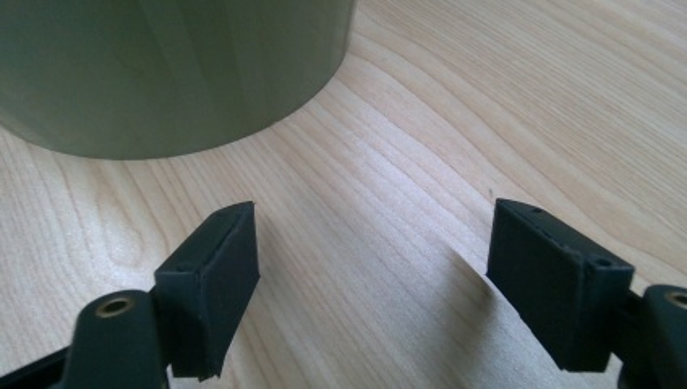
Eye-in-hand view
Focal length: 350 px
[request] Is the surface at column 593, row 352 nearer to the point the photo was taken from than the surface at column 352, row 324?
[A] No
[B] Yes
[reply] B
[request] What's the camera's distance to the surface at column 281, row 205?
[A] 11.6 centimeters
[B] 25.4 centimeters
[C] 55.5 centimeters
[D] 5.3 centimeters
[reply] A
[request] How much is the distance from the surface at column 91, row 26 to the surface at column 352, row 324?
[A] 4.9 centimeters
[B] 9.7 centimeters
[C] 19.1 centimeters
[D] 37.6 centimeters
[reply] B
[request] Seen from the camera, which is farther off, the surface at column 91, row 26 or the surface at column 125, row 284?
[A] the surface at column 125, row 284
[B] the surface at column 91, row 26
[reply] A
